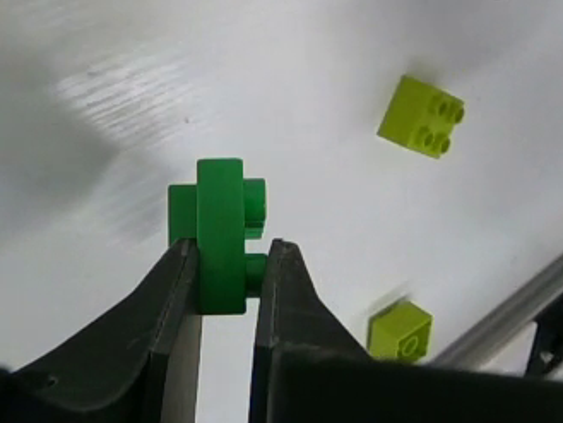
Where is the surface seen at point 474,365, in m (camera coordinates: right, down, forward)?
(0.146, 0.116, 0.522)

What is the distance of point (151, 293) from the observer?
0.356 ft

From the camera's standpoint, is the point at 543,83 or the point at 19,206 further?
the point at 543,83

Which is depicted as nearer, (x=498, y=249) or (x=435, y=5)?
(x=435, y=5)

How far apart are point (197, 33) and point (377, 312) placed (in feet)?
0.739

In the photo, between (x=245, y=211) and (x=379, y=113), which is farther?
(x=379, y=113)

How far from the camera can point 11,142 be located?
0.675 feet

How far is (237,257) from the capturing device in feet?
0.439

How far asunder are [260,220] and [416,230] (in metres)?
0.262

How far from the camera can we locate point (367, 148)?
0.329m

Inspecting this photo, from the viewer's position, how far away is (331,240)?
0.342 metres

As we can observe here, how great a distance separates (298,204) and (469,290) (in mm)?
213

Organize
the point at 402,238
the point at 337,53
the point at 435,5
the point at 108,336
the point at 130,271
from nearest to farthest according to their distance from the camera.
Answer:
the point at 108,336
the point at 130,271
the point at 337,53
the point at 435,5
the point at 402,238

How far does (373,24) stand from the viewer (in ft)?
0.969

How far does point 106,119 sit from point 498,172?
0.934 ft

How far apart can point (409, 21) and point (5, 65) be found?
0.188m

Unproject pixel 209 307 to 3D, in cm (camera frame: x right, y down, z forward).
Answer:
(-1.3, 1.7, 12.1)

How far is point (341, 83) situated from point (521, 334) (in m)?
0.347

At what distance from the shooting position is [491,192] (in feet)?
1.439

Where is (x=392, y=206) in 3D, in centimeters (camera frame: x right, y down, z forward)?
(6.0, -0.3, 36.7)

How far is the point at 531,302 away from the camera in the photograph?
21.65 inches

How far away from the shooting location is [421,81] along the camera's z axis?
0.336 metres

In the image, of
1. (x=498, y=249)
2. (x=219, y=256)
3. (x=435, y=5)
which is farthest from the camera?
(x=498, y=249)
